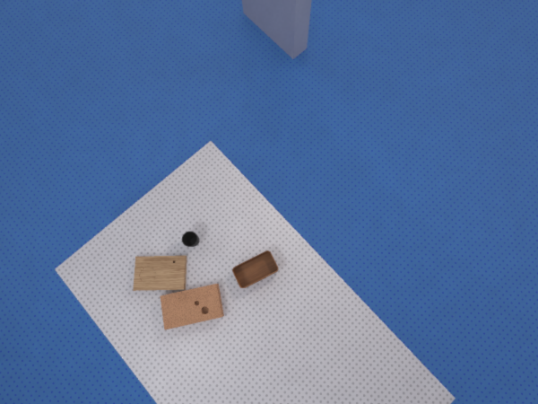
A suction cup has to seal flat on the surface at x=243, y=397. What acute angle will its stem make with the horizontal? 90°
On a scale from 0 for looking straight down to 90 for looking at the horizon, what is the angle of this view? 15°
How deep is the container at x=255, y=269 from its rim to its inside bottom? 3.9 centimeters
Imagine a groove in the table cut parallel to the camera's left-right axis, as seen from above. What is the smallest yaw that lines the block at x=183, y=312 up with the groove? 12°
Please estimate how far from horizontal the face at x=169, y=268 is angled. 0°
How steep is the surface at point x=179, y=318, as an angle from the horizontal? 0°
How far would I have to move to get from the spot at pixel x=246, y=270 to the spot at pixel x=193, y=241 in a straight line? 20.5 centimeters
